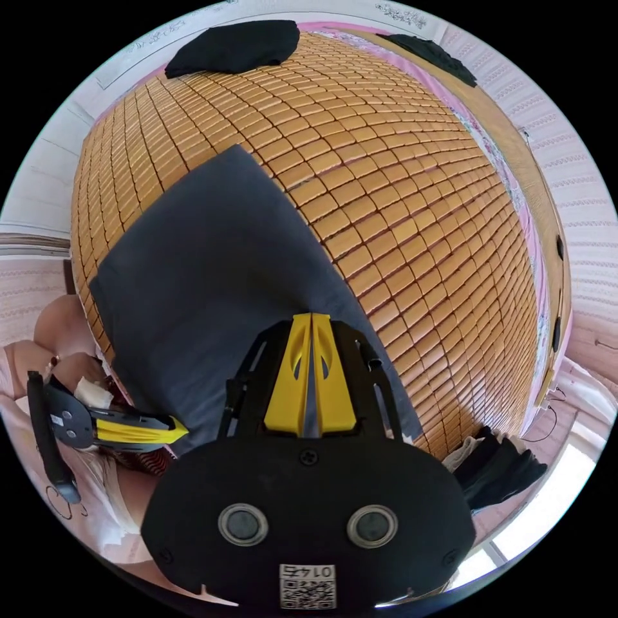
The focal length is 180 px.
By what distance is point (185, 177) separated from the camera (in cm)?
13.5

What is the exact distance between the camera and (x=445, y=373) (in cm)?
20.4

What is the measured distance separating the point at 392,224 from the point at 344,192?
6.2cm

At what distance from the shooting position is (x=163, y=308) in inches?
6.04

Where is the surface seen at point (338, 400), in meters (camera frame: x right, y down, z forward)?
(0.011, 0.034, 0.066)

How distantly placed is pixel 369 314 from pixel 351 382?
12.2cm

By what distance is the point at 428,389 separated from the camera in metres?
0.204

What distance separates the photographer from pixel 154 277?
0.485 ft

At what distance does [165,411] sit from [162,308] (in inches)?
5.34

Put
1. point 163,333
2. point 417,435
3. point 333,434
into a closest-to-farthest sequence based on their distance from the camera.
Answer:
point 333,434
point 163,333
point 417,435

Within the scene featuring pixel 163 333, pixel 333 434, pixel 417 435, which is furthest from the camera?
pixel 417 435

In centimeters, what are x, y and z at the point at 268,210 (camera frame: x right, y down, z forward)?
(-3.9, -10.0, 15.5)

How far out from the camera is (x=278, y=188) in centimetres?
15.2

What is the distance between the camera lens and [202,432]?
0.178m

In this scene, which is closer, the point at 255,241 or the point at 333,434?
the point at 333,434

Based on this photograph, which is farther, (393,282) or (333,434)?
(393,282)

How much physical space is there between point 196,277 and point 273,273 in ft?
0.251

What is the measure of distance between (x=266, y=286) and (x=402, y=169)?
21.8 centimetres

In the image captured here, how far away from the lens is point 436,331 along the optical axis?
0.194 m

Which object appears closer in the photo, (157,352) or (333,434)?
(333,434)

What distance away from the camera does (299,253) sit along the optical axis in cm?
16.4

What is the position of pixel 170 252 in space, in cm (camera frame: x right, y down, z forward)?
(-14.2, -6.4, 14.7)

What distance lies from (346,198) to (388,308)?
0.124 metres
